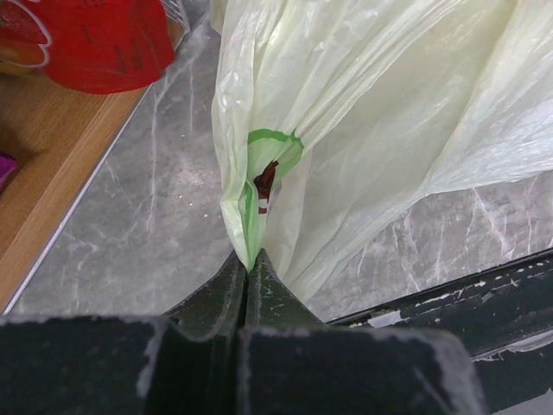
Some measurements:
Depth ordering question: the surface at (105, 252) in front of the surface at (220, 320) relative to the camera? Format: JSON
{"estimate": false}
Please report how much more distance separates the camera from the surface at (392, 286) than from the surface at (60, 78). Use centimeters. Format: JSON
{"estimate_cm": 7.9}
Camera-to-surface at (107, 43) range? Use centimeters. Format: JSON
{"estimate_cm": 22.6}
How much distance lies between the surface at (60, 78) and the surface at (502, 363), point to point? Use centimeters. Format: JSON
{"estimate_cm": 42.6}
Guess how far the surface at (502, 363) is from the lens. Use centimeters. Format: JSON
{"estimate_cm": 33.5}
